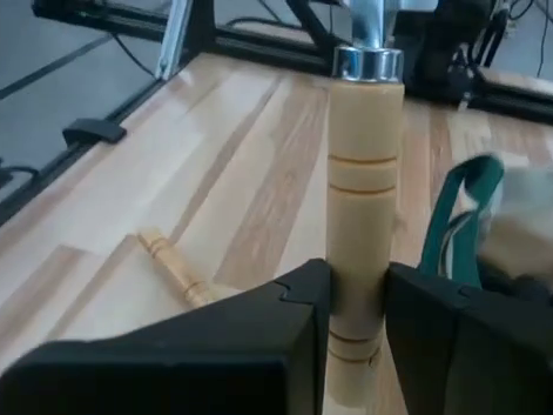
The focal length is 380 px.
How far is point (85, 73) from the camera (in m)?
2.170
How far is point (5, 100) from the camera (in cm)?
187.9
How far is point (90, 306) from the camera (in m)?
0.275
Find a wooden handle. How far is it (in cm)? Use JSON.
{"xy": [365, 104], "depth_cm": 8.1}
